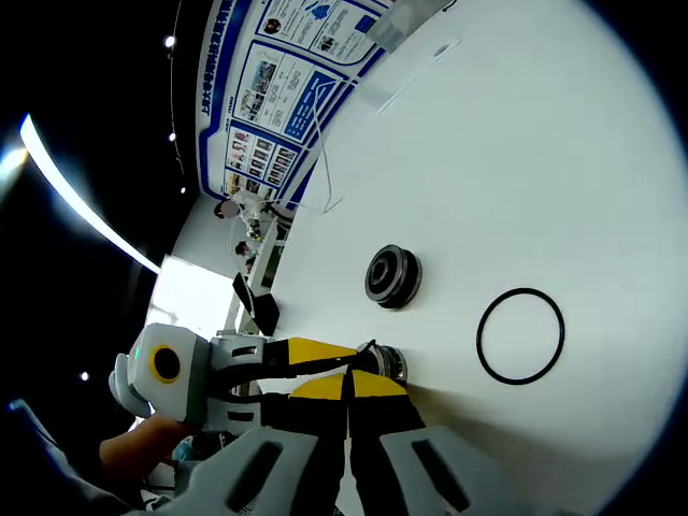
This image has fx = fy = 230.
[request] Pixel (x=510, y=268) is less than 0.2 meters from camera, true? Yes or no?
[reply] Yes
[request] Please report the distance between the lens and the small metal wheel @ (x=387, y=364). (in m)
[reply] The small metal wheel @ (x=387, y=364) sits about 0.12 meters away.
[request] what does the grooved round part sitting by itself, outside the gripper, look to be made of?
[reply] Metal, by the look of it
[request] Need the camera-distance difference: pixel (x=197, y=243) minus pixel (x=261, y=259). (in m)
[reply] The gap is 1.58 meters.
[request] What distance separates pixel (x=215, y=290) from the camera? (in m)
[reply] That's 3.60 meters.
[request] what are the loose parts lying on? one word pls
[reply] Table
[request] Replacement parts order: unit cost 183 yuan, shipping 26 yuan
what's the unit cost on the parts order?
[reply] 183 yuan
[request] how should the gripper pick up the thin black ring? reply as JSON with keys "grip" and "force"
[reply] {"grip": "pinch one side of the ring from above", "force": "light, avoid stretching it"}
